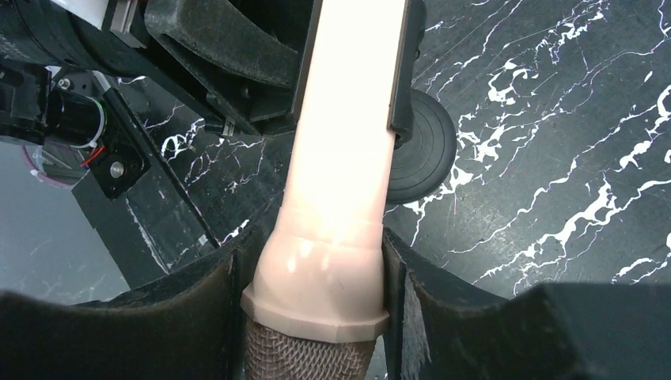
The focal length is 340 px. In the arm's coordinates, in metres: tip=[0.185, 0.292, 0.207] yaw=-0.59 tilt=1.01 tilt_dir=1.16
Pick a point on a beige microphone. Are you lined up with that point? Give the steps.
Beige microphone: pixel (313, 302)
Spot straight below the gripper: (318, 234)
Error right in the picture ~ 0.015 m
Error up in the picture ~ -0.020 m
Picture right, in the arm's axes = (cos(yaw), sin(yaw)) = (cos(-0.59), sin(-0.59)) = (0.831, -0.556)
Picture up, in the arm's axes = (-sin(yaw), cos(yaw)) = (0.556, 0.831)
Move = error right * picture right + error up * picture up = 0.015 * (0.831, -0.556) + (-0.020) * (0.556, 0.831) = (0.001, -0.025) m
Goal = tip + move = (0.185, 0.292) + (0.001, -0.025) = (0.186, 0.267) m
Length of the move = sqrt(0.001**2 + (-0.025)**2) = 0.025 m
Lined up (within 0.02 m)? 0.025 >= 0.02, so no
